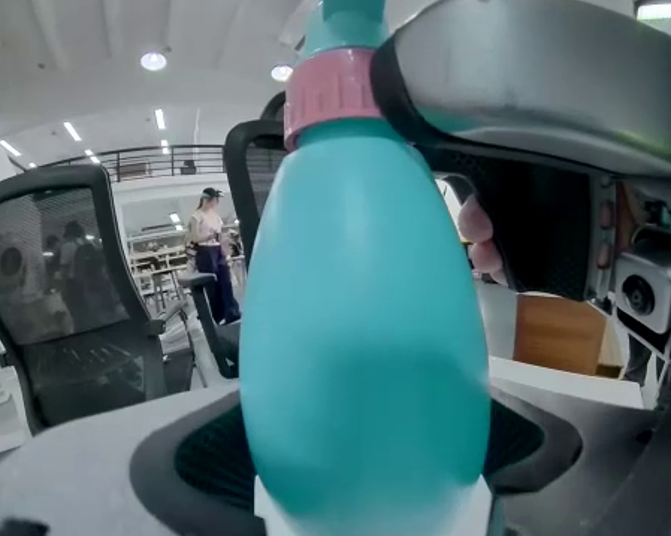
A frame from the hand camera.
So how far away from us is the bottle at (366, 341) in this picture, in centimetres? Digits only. 5.8
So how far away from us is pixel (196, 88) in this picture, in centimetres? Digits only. 389.7
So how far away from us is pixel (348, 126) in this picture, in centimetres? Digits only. 7.2
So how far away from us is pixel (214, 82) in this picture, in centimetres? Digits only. 400.5
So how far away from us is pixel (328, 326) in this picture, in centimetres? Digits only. 6.1
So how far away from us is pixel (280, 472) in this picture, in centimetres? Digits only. 6.3
